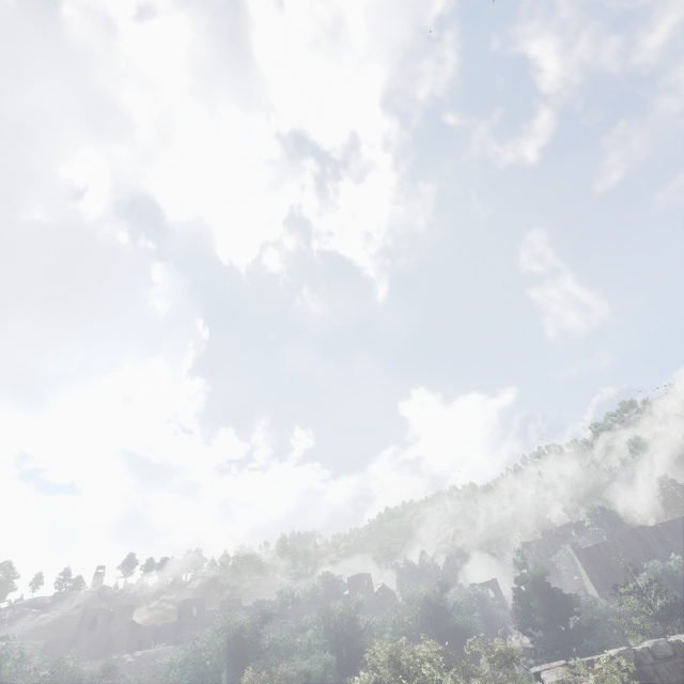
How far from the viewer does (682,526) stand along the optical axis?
54375 mm

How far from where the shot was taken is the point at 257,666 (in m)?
29.4

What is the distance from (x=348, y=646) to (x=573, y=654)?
22869 millimetres

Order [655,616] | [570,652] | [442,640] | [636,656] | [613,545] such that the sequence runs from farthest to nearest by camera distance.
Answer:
[613,545] > [442,640] > [570,652] > [655,616] > [636,656]

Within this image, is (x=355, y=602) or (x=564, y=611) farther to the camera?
(x=355, y=602)

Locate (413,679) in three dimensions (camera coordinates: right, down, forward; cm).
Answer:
(180, 856, 868)

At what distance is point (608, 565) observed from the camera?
160 feet

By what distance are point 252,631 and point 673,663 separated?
103ft

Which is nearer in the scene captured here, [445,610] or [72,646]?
[445,610]

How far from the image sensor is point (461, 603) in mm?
38781

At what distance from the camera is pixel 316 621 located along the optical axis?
35156 millimetres

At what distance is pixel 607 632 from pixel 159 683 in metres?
39.6

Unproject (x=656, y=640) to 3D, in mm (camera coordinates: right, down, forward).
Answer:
(10663, 10120, 11586)

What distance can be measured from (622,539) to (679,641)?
169 ft

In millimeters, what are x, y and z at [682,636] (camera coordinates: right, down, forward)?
(11283, 9760, 11336)

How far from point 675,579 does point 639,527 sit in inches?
411

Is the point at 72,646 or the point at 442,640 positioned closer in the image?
the point at 442,640

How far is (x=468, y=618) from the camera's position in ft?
124

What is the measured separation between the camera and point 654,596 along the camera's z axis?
18.3 metres

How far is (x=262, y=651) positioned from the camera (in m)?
30.1

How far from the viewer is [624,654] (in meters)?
11.6

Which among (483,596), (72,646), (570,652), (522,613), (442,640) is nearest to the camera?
(570,652)

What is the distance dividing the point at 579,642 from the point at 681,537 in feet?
163
